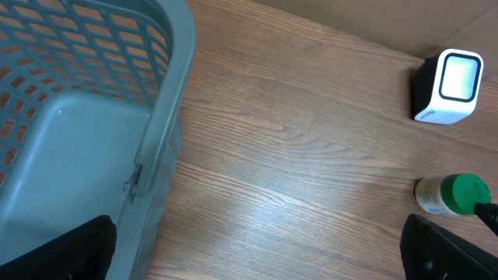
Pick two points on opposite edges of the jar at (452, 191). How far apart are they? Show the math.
Real size ~ 6.4 cm
Edges: (452, 174), (452, 214)
Size in pixels = 214 - 174 = 40 px
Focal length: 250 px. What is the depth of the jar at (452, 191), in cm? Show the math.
Depth = focal length * real size / size in pixels = 250 * 6.4 / 40 = 40.0 cm
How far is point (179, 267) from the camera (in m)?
0.41
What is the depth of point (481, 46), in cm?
48.9
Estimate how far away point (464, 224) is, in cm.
47.2
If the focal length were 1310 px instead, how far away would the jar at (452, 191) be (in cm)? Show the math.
Depth = focal length * real size / size in pixels = 1310 * 6.4 / 40 = 209.6 cm
